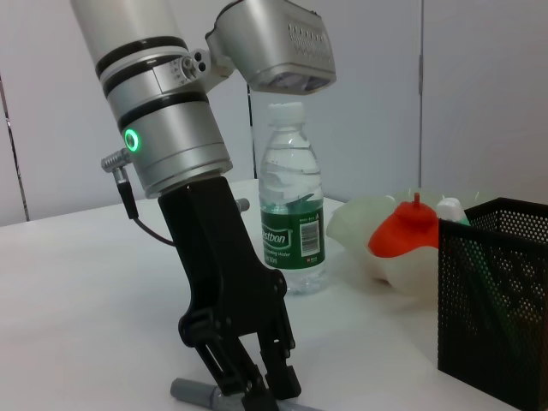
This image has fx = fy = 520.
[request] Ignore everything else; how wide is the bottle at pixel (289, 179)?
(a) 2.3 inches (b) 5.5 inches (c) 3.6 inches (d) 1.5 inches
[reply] a
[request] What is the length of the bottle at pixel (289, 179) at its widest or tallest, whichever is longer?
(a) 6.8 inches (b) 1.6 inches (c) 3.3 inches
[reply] a
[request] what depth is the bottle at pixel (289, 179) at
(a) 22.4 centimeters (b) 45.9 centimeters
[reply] b
